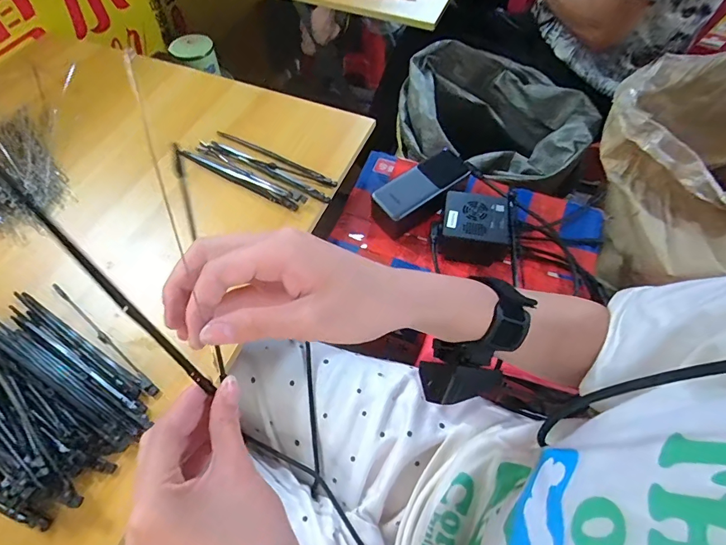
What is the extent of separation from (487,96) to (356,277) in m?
0.711

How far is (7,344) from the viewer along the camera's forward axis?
39.5 centimetres

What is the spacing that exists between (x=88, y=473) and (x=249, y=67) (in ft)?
4.794

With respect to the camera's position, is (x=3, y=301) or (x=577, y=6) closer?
(x=3, y=301)

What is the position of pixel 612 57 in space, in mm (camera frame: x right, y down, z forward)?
(410, -352, 688)

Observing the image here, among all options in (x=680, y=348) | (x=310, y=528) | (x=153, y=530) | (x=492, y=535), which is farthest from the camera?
(x=310, y=528)

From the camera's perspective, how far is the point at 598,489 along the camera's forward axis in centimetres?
24.2

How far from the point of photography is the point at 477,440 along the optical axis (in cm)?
42.0

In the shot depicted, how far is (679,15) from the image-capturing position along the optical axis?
655mm

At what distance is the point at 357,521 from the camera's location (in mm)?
413

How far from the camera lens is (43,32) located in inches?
27.63

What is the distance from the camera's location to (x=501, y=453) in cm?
37.5

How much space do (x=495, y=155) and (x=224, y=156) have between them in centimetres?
41.6

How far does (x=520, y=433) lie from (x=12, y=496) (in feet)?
1.411

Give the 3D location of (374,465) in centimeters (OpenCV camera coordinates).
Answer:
(1.2, 19.8, 43.1)

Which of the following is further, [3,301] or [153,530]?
[3,301]

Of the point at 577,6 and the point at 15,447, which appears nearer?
the point at 15,447

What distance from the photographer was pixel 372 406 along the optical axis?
17.81 inches

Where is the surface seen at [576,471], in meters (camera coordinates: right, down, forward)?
(0.135, 0.126, 0.266)

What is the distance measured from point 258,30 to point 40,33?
0.796m

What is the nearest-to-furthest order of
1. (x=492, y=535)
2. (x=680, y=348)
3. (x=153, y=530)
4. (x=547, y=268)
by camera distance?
1. (x=153, y=530)
2. (x=680, y=348)
3. (x=492, y=535)
4. (x=547, y=268)

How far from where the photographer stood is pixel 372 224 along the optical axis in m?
0.558

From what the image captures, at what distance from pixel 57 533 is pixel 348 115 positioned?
54.2 centimetres
